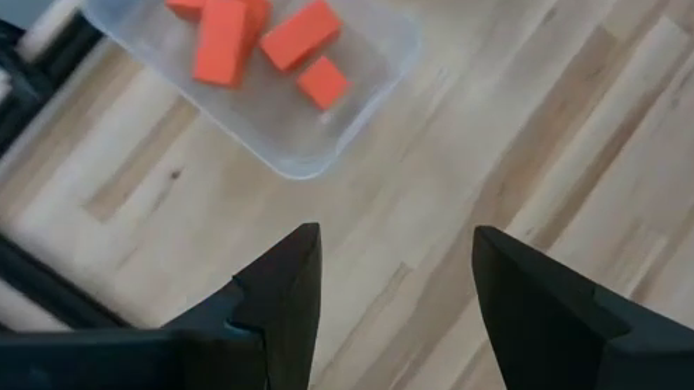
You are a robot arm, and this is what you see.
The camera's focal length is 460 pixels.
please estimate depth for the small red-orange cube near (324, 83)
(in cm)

35 centimetres

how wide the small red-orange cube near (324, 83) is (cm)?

3 centimetres

